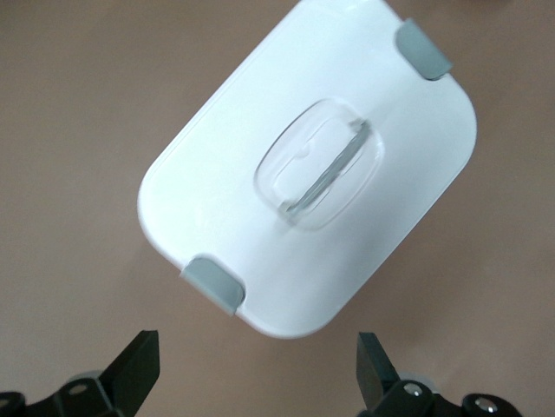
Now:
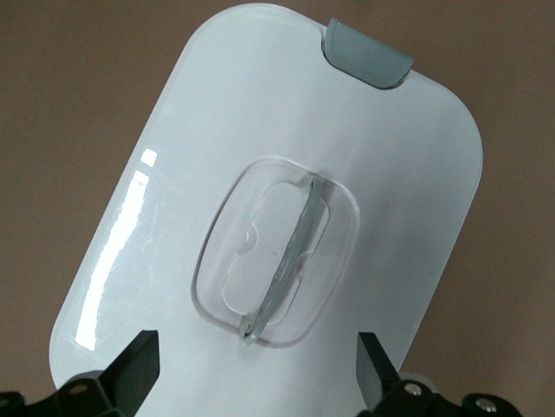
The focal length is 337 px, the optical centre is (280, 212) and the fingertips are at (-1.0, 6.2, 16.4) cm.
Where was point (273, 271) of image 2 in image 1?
[318, 175]
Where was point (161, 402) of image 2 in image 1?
[211, 243]
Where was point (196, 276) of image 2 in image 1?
[260, 164]
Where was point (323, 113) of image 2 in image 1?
[383, 81]
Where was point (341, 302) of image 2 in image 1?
[351, 214]
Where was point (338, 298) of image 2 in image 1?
[351, 210]
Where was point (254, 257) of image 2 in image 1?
[305, 163]
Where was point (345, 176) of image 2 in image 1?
[383, 129]
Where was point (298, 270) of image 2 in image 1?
[331, 182]
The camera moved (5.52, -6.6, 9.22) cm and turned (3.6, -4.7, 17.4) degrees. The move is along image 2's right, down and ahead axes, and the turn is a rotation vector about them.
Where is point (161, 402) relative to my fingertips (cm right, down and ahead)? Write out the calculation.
In image 1: (211, 243)
Lens distortion: small
Corrected for the turn = (211, 243) rotated by (-3.6, 4.7, -17.4) degrees = (254, 279)
Shift in y = 279 - 402 = -123 px
Pixels from centre = 279 - 212 = 67 px
Depth = (focal length * move down - pixels from centre * move ahead) / shift = (337 * (-6.6) - 67 * 9.22) / (-123) = (-2224.2 - 617.74) / (-123) = -2841.94 / (-123) = 23.1 cm
Right of the camera: about -8.2 cm
Down from the camera: about 13.2 cm
Offset = (right, down, depth) - fingertips = (-8.2, 13.2, 23.1) - (-1.0, 6.2, 16.4) = (-7.2, 7.0, 6.7) cm
Between the fingers? no
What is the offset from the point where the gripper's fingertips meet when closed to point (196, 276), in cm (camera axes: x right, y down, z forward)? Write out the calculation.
In image 1: (260, 164)
Lens distortion: small
Corrected for the turn = (260, 164) rotated by (-3.6, 4.7, -17.4) degrees = (277, 189)
Shift in y = 189 - 276 = -87 px
Pixels from centre = 189 - 212 = -23 px
Depth = (focal length * move down - pixels from centre * move ahead) / shift = (337 * (-6.6) - (-23) * 9.22) / (-87) = (-2224.2 - (-212.06)) / (-87) = -2012.14 / (-87) = 23.1 cm
Right of the camera = (x - centre x) * depth / focal length = (196 - 280) * 23.1 / 337 = -5.8 cm
Down from the camera = (y - centre y) * depth / focal length = (276 - 212) * 23.1 / 337 = 4.4 cm
Offset = (right, down, depth) - fingertips = (-5.8, 4.4, 23.1) - (-1.0, 6.2, 16.4) = (-4.8, -1.8, 6.7) cm
Between the fingers? no
